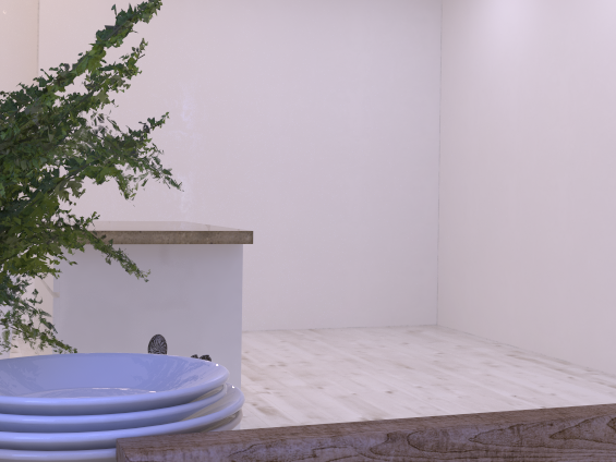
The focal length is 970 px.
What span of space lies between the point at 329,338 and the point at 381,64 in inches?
82.1

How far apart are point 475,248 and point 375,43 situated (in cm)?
171

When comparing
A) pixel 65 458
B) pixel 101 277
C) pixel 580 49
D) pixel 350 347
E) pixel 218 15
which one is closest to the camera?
pixel 65 458

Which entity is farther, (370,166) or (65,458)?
(370,166)

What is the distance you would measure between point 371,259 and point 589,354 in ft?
6.76

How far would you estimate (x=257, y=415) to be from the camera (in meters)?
4.27

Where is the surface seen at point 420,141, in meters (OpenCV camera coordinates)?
(0.85, -0.68, 7.30)

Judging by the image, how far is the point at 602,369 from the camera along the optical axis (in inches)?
215

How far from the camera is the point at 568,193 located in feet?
18.9

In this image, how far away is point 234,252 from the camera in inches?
136

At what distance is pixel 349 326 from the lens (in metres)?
7.17

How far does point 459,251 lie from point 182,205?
203cm

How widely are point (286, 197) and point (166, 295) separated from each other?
3.63 metres

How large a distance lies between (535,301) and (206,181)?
239cm

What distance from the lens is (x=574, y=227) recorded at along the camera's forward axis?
5704 mm

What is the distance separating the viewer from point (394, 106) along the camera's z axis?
722 cm

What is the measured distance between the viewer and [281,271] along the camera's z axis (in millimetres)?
6983

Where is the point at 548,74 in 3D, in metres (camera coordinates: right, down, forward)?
(1.50, -0.97, 5.95)

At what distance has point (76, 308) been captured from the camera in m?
3.29

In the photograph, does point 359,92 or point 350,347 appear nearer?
point 350,347

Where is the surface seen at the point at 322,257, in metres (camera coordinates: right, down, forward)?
(0.10, 0.19, 7.08)

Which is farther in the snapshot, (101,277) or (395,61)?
(395,61)

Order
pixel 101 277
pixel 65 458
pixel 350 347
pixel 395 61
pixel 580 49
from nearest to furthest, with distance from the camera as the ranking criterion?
pixel 65 458, pixel 101 277, pixel 580 49, pixel 350 347, pixel 395 61
